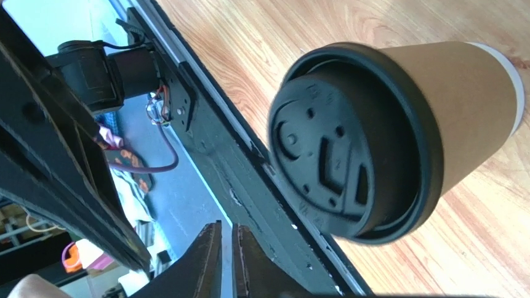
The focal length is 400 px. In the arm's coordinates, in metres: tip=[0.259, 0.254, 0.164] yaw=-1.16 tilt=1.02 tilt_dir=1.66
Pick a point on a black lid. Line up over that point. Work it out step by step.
Black lid: at (356, 147)
Where the gripper would land: (325, 185)
Offset right in the image ≈ 0.014 m
Offset up in the image ≈ 0.027 m
Image right, in the arm's axes = (cos(yaw), sin(yaw)) = (cos(-1.16), sin(-1.16)) = (0.399, -0.917)
Image up, in the arm's axes = (-sin(yaw), cos(yaw)) = (0.917, 0.399)
Move = offset right · image right + offset up · image up = 0.014 · (0.399, -0.917) + 0.027 · (0.917, 0.399) = (0.030, -0.002) m
Goal = tip + move = (0.259, 0.254) + (0.030, -0.002) = (0.289, 0.252) m
Length of the move = √(0.030² + (-0.002)²) = 0.030 m
Lined up to begin with (within 0.02 m)? 0.030 ≥ 0.02, so no
